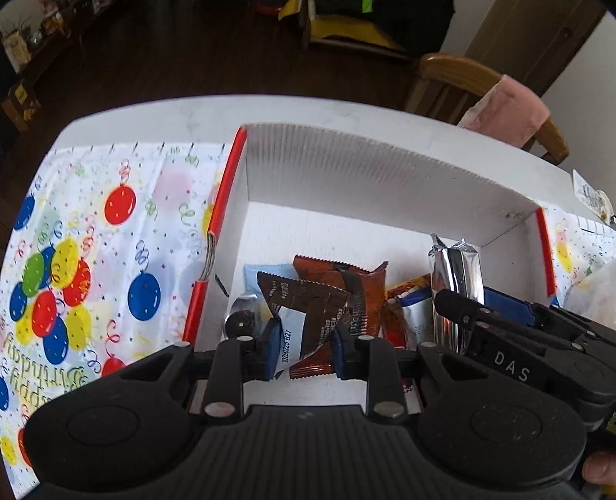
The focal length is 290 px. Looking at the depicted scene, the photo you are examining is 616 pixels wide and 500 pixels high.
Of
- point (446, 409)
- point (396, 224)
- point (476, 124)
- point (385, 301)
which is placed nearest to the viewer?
point (446, 409)

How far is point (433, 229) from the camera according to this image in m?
0.283

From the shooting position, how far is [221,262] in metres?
0.185

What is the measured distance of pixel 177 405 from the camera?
6.0 cm

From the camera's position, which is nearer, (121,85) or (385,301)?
(385,301)

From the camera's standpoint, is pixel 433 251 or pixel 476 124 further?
pixel 476 124

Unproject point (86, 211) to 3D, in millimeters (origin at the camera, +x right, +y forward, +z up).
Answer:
(-249, 257, 51)

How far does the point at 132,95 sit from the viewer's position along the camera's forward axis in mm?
1226

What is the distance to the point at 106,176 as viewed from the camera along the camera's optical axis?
0.273 m

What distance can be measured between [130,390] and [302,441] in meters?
0.048

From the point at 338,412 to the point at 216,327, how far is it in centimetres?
15.8

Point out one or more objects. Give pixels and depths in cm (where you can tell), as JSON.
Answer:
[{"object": "dark brown packet", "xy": [308, 304], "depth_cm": 14.4}, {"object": "copper-brown packet", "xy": [338, 269], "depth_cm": 22.4}, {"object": "silver foil packet", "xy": [456, 269], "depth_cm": 19.2}, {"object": "light blue packet", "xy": [252, 275]}, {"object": "balloon-print tablecloth", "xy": [96, 250], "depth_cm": 24.5}, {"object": "wrapped dark ball", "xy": [240, 323], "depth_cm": 23.0}]

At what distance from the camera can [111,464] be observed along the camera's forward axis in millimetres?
36

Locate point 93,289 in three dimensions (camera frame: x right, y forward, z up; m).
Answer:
(-0.212, 0.232, -0.033)

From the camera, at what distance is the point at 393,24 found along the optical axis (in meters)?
1.164

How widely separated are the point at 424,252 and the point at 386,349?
0.730 feet

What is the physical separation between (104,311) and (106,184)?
150mm

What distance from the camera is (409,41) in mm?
1277
